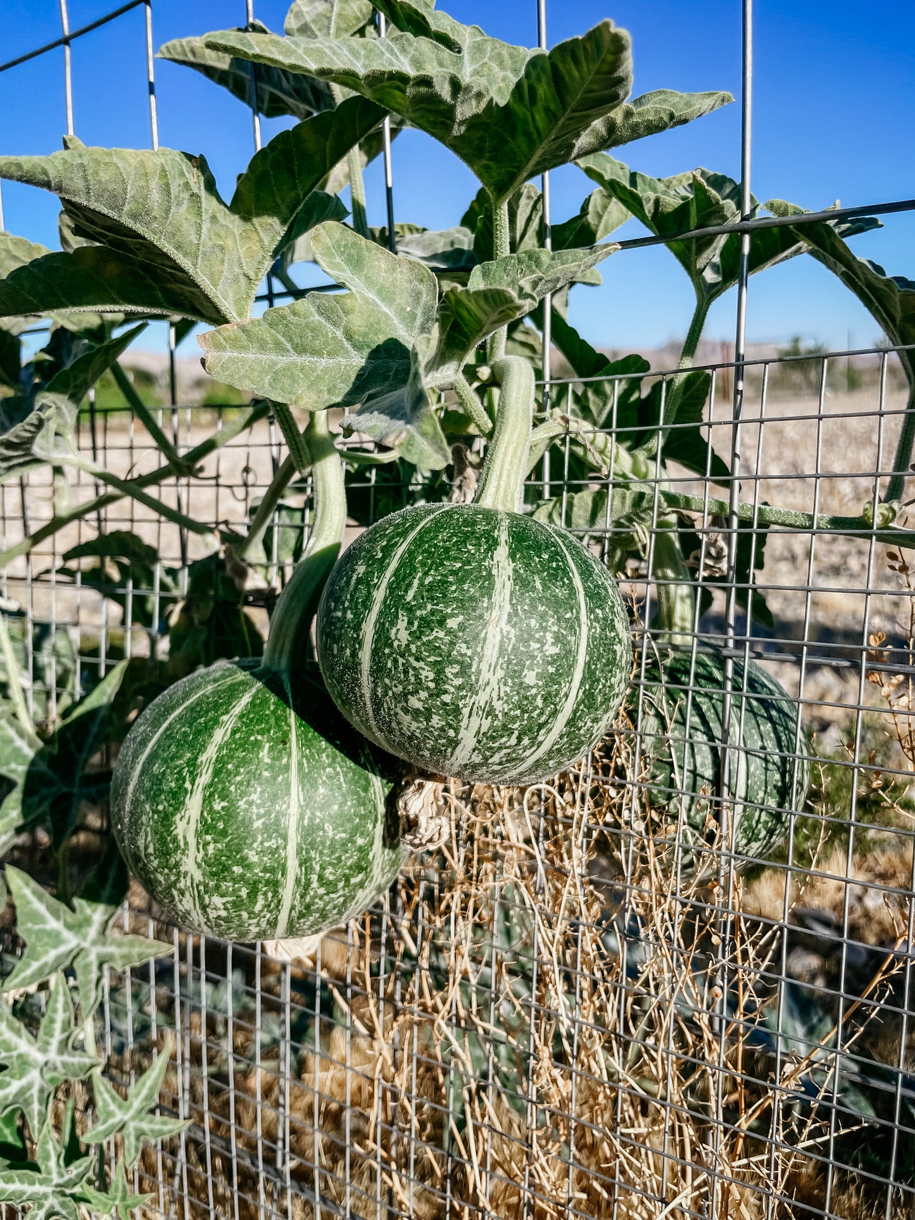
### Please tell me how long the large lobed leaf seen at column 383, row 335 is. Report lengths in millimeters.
Around 185 mm long.

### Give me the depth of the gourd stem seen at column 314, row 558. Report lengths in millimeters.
It's roughly 670 mm from the lens.

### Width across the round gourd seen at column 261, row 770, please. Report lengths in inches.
5.4 in

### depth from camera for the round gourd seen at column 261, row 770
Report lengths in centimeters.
61.7 cm or so.

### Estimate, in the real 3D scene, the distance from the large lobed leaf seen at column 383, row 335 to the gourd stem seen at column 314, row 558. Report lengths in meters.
Roughly 0.135 m in a straight line.

